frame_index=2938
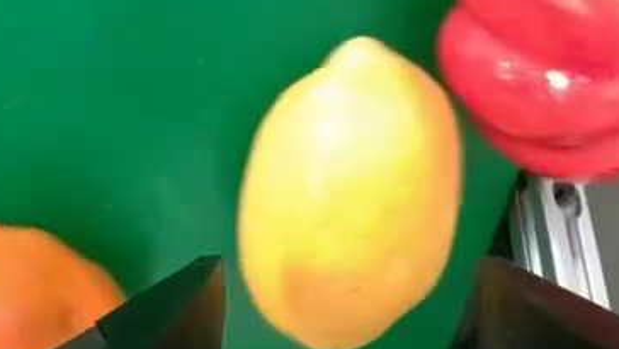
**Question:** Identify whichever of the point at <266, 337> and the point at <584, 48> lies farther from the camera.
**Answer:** point at <266, 337>

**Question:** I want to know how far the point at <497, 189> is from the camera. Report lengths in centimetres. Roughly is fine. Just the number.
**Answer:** 19

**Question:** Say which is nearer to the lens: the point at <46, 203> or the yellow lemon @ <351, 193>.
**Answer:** yellow lemon @ <351, 193>

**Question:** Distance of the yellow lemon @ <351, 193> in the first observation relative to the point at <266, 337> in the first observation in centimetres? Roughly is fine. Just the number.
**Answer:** 9

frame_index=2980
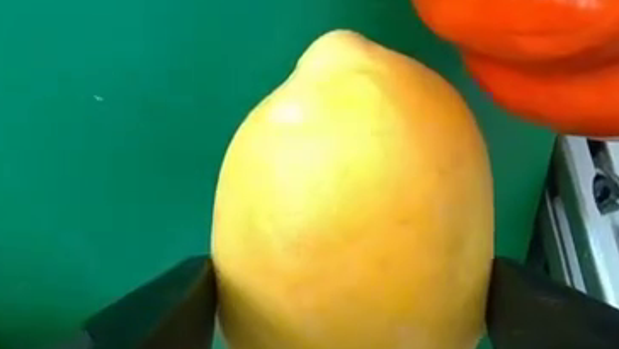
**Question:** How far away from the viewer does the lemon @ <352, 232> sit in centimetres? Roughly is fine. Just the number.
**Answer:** 9

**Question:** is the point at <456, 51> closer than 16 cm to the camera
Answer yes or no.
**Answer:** Yes.

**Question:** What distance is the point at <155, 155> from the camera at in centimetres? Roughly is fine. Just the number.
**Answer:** 13

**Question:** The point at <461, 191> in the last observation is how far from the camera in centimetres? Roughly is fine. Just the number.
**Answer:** 9

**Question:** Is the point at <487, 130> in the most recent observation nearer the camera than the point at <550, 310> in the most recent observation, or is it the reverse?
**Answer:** point at <550, 310> in the most recent observation

